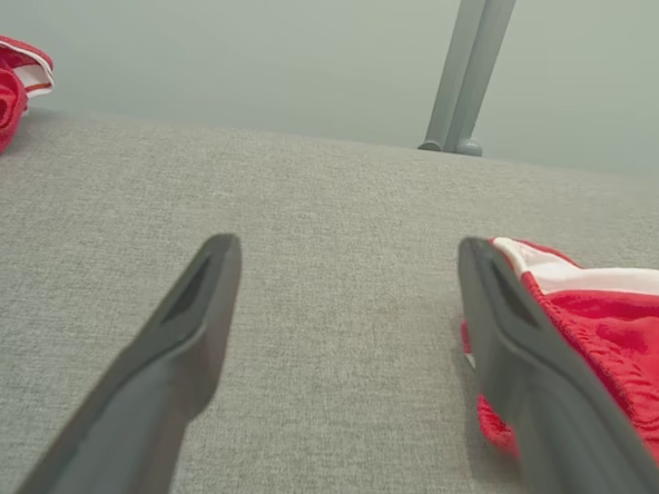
1. Given point x=574, y=480 and point x=547, y=111, return the one closer to the camera.
Point x=574, y=480.
2. Given 120 millimeters, is point x=81, y=454 nearer the camera than that?
Yes.
3. What depth does the camera see point x=592, y=403 at?
About 71 millimeters.
4. depth of point x=343, y=152
About 409 millimeters.
5. Determine whether point x=2, y=50 is positioned farther from the camera than point x=22, y=234.
Yes.
